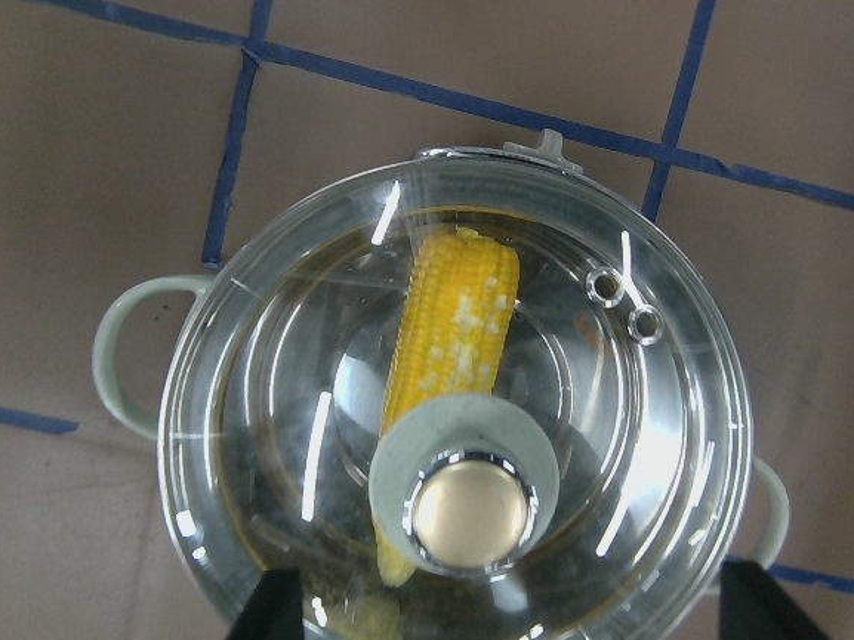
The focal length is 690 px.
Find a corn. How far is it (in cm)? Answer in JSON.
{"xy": [464, 278], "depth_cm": 31.0}
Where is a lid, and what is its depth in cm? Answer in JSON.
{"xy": [514, 519], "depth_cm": 22.3}
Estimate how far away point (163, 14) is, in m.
0.377
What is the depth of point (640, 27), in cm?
39.3
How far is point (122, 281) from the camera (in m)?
0.396
